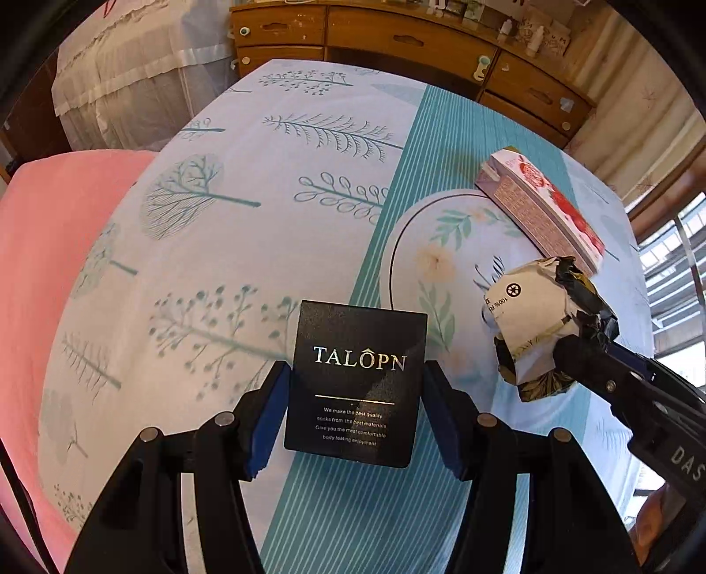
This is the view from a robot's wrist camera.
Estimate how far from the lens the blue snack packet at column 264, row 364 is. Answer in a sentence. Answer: This photo doesn't show any blue snack packet.
Point to the tablecloth, then give the depth in centimetres. Answer: column 283, row 186, 19.5 cm
